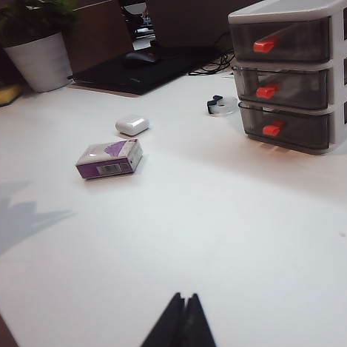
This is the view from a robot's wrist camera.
[request] Can you estimate how wide the drawer near [310, 70] actually is?
[reply] Approximately 0.038 m.
[request] What's the z-distance of the drawer near [310, 70] from the camera?
[reply] 0.351 m.
